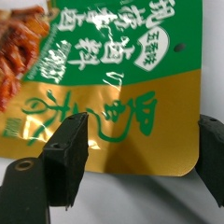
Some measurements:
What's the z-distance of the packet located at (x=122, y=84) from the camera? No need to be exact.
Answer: About 0.14m.
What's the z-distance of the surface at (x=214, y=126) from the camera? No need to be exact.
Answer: About 0.08m.
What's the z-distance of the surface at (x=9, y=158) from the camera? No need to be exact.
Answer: About 0.14m.
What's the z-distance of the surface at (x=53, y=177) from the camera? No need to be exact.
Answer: About 0.07m.
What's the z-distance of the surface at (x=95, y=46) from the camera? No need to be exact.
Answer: About 0.17m.
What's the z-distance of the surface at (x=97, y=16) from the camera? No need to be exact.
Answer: About 0.18m.
